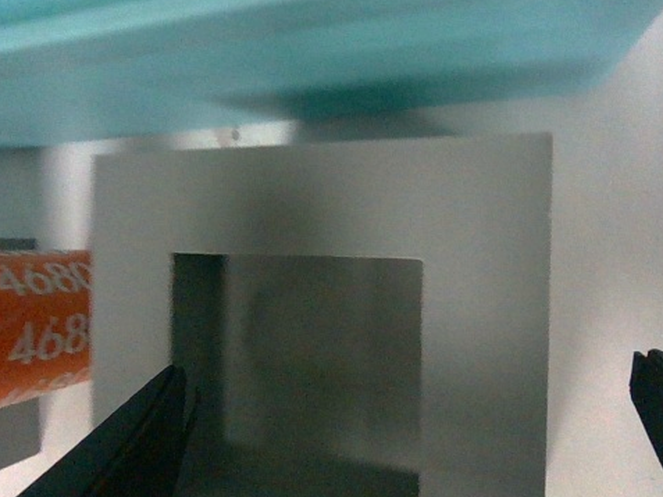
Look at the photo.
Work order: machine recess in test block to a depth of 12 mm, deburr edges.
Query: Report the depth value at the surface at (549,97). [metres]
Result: 0.162
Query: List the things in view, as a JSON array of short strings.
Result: ["grey block with a square recess", "orange cylinder with white digits", "teal object", "black gripper fingers", "pale surface"]
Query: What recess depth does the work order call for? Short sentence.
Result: The work order calls for a recess depth of 12 mm.
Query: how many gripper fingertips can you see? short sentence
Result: Two black fingertips are visible.
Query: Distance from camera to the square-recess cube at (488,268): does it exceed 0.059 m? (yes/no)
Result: Yes.
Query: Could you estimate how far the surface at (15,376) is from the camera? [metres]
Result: 0.148
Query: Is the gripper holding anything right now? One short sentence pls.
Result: It doesn't appear to be holding anything.
